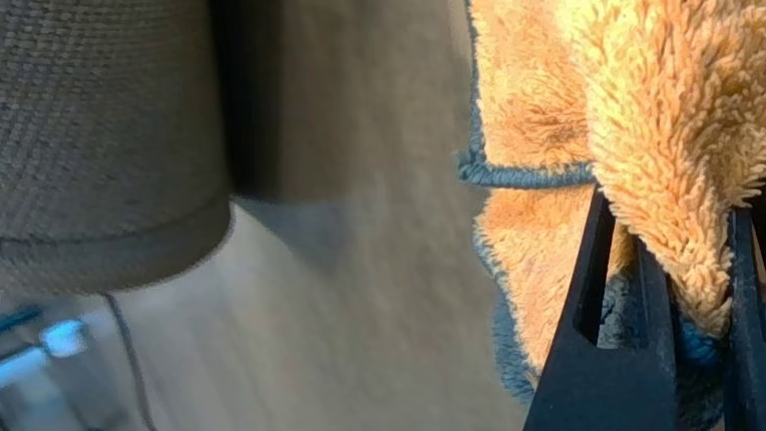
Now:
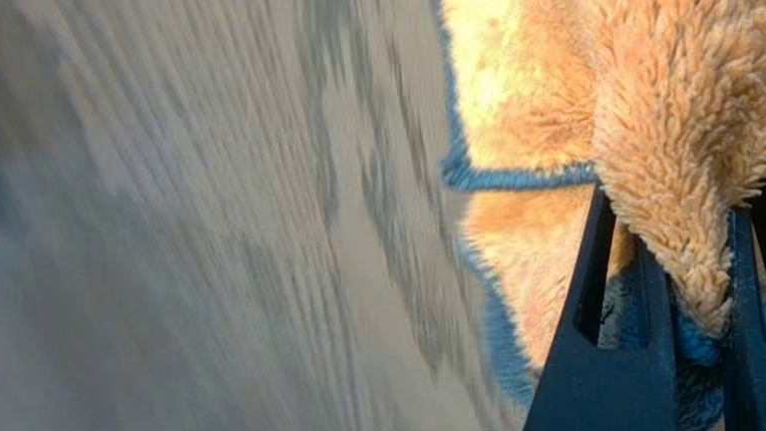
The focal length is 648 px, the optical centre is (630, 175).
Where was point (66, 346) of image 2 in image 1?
[353, 406]
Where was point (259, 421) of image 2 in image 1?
out of view
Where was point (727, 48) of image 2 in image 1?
moved
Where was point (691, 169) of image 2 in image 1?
moved
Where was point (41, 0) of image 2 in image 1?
hidden
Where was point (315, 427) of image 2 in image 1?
out of view
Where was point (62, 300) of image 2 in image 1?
[368, 364]
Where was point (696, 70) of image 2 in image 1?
moved
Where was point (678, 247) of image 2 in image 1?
moved
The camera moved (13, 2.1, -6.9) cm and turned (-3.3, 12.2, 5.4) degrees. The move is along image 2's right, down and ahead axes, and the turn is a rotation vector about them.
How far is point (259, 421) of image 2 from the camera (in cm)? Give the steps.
Match in image 1: out of view, so can't triangulate
Depth by eye ≈ 32.5 cm
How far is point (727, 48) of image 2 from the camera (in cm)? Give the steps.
Match in image 1: it moved, so can't triangulate
Depth by eye ≈ 9.2 cm
